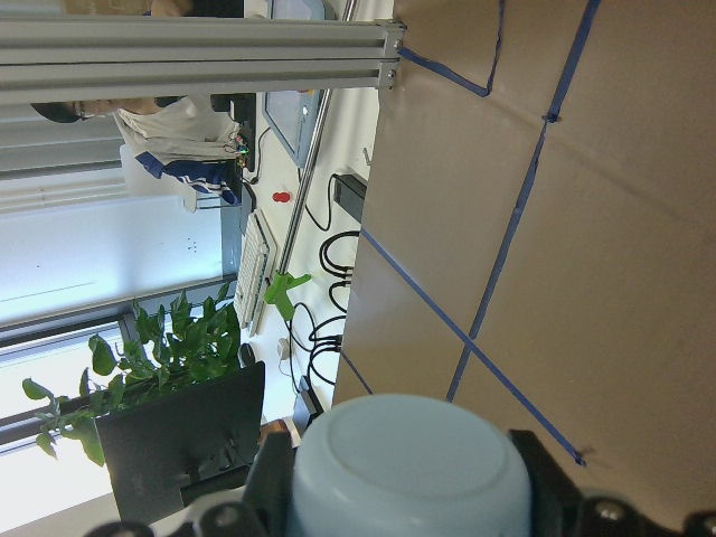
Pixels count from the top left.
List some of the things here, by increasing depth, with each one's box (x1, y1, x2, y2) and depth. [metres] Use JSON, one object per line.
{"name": "aluminum profile beam", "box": [0, 16, 404, 105], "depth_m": 0.395}
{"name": "black power adapter", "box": [333, 173, 367, 223], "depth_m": 0.821}
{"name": "black cable", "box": [319, 230, 359, 279], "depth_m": 0.864}
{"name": "black computer monitor", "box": [263, 0, 336, 168], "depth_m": 0.944}
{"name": "black computer monitor", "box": [96, 362, 265, 524], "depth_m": 1.020}
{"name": "black power adapter", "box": [292, 376, 323, 435], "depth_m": 1.188}
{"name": "white keyboard", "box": [234, 209, 276, 336], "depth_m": 1.256}

